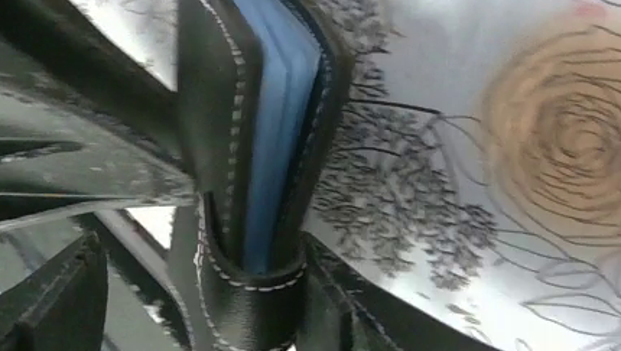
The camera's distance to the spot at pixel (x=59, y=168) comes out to 16.0 centimetres.
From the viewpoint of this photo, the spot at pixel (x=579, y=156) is 12.0 centimetres away.
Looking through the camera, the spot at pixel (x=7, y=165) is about 15.8 centimetres away.
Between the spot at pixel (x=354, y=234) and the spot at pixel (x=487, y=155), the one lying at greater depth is the spot at pixel (x=354, y=234).
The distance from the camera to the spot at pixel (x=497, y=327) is 14.1 centimetres.
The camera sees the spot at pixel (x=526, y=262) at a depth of 13.2 centimetres.
